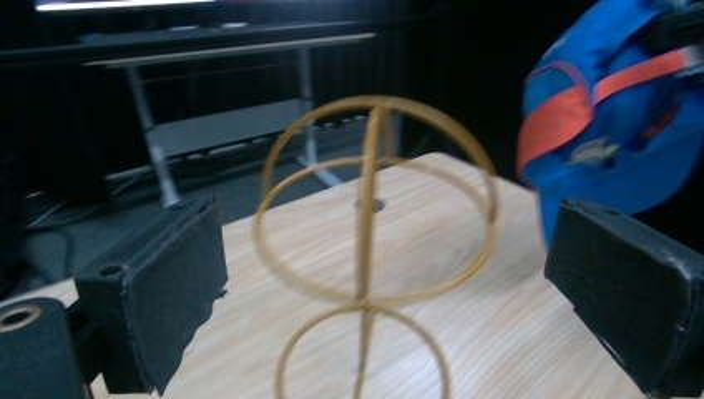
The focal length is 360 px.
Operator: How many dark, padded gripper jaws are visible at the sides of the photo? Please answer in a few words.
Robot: Two gripper jaws
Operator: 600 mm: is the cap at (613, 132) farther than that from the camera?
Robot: no
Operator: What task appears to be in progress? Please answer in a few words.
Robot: Apparently handling headwear near a stand
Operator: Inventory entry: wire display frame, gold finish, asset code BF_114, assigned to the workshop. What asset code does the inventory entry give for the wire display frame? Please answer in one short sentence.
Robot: The asset code is BF_114.
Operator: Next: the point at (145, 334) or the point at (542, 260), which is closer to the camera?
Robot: point at (145, 334)
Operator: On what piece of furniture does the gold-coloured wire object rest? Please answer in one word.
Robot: Table
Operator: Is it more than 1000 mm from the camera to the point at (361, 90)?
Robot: yes
